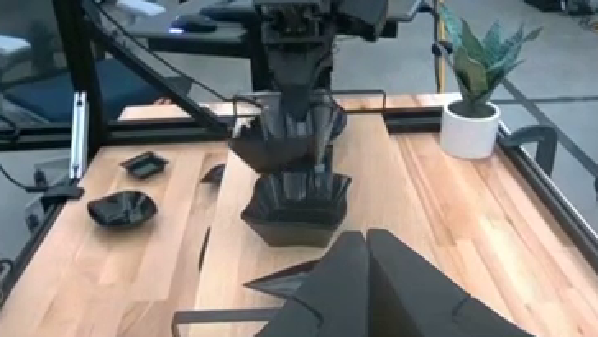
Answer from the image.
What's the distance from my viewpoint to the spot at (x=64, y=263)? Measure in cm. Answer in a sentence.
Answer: Relative to the camera, the spot at (x=64, y=263) sits at a depth of 69.9 centimeters.
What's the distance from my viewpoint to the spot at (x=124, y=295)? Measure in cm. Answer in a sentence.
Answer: Relative to the camera, the spot at (x=124, y=295) sits at a depth of 64.3 centimeters.
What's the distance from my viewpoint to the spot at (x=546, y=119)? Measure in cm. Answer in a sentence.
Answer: Relative to the camera, the spot at (x=546, y=119) sits at a depth of 293.3 centimeters.
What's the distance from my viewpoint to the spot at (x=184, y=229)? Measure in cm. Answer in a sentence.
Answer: Relative to the camera, the spot at (x=184, y=229) sits at a depth of 75.3 centimeters.
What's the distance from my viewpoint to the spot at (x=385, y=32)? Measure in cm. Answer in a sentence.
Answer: Relative to the camera, the spot at (x=385, y=32) sits at a depth of 121.5 centimeters.
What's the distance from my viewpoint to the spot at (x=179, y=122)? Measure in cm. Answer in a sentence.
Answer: Relative to the camera, the spot at (x=179, y=122) sits at a depth of 102.3 centimeters.
